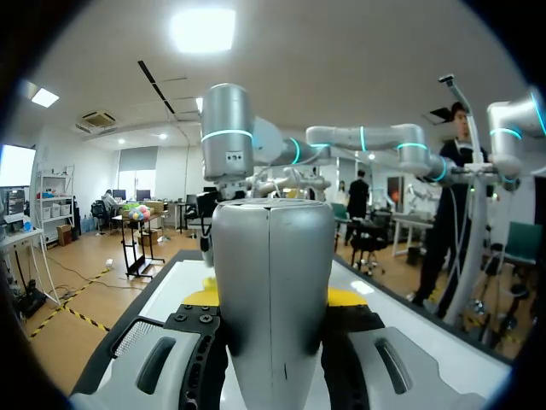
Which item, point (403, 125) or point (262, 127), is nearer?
point (262, 127)

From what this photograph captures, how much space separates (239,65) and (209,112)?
218.0cm

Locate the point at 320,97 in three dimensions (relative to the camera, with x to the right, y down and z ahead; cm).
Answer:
(70.1, -185.5, 246.8)

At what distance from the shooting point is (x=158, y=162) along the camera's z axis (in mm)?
4238

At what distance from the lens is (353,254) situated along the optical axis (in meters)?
2.187

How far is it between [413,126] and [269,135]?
0.531 metres

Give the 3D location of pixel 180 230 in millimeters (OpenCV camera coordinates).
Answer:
(-2555, 489, 4276)

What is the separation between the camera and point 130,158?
400.6 centimetres

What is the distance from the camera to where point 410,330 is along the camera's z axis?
224 mm

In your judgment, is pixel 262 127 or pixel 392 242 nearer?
pixel 262 127

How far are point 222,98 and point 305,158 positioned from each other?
1.504ft

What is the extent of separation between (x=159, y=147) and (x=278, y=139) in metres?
5.384

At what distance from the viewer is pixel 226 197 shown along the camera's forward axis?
28.8cm

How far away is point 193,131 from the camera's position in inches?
145.64

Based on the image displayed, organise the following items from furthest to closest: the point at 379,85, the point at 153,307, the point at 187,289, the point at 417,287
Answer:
1. the point at 379,85
2. the point at 417,287
3. the point at 187,289
4. the point at 153,307

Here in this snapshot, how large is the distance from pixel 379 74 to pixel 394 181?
11.929ft

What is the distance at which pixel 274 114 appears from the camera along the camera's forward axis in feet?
10.486

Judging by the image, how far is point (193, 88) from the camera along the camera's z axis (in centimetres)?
205.4

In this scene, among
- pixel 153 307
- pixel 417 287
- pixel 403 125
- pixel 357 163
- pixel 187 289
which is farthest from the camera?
pixel 357 163

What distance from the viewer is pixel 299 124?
3.644 metres

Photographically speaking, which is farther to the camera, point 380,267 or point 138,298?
point 380,267

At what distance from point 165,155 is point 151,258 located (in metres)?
3.372

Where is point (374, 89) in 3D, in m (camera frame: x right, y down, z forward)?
(1.436, -1.800, 1.917)
